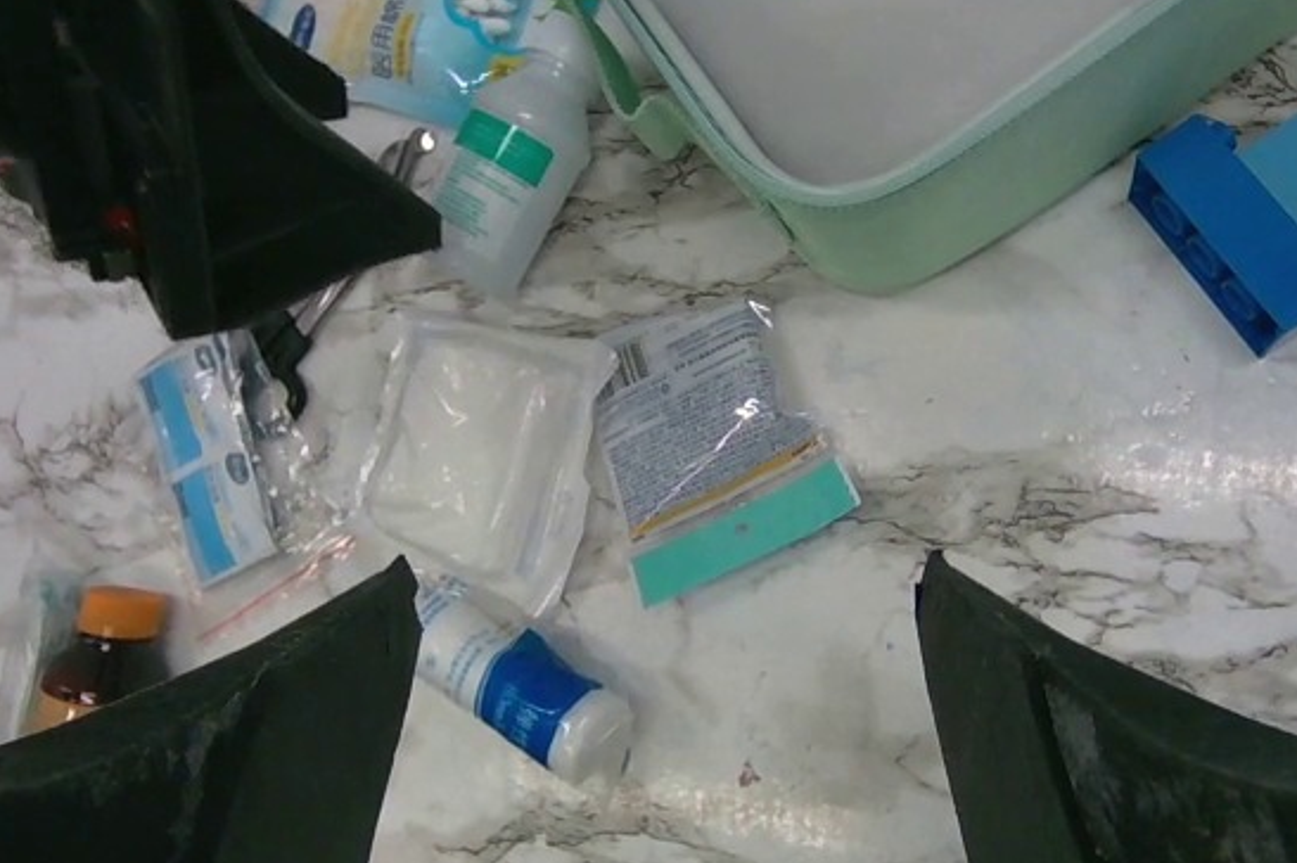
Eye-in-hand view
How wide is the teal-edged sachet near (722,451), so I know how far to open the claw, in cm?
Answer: Something like 6.7 centimetres.
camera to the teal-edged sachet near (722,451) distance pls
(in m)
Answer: The depth is 0.306 metres.
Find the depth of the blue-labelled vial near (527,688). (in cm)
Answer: About 30.8 centimetres from the camera.
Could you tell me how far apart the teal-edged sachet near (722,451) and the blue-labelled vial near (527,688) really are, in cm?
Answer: My estimate is 10.1 centimetres.
